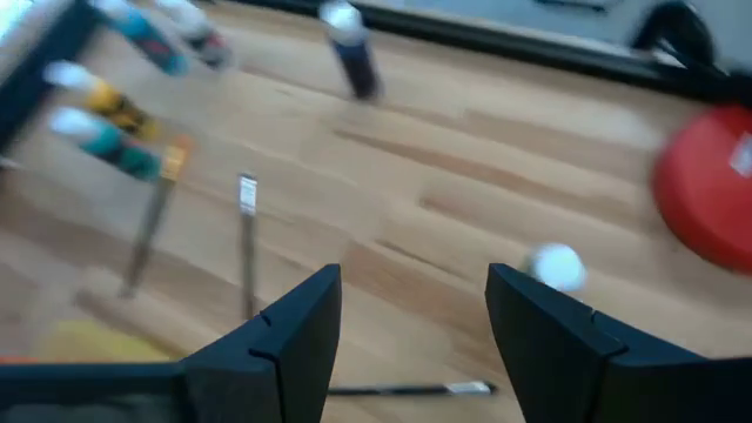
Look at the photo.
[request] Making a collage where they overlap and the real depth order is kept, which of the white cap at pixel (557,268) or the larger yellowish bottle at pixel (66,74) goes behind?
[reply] the larger yellowish bottle
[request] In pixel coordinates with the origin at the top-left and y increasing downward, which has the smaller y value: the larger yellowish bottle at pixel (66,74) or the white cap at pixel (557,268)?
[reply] the larger yellowish bottle
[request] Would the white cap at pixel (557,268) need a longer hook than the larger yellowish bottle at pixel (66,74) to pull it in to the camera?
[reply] no
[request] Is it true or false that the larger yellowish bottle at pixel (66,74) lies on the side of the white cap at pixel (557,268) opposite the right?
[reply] true
